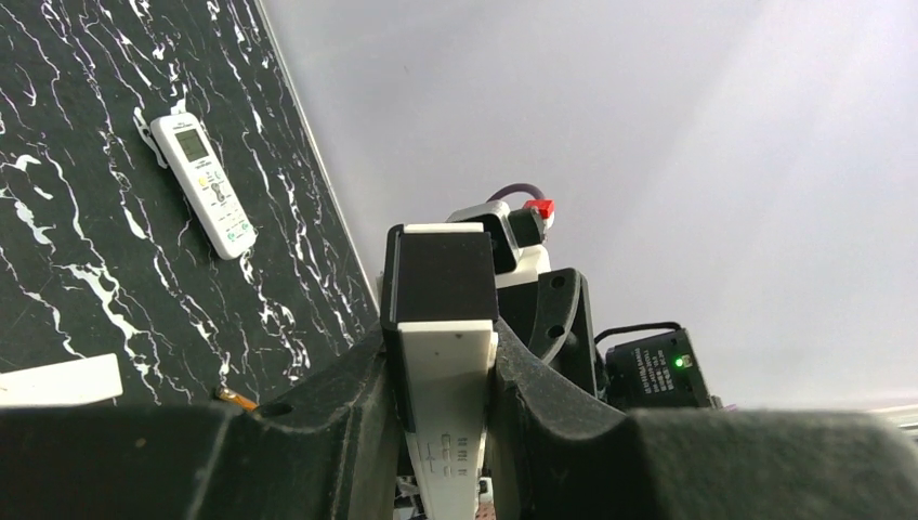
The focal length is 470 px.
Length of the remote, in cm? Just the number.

13.1

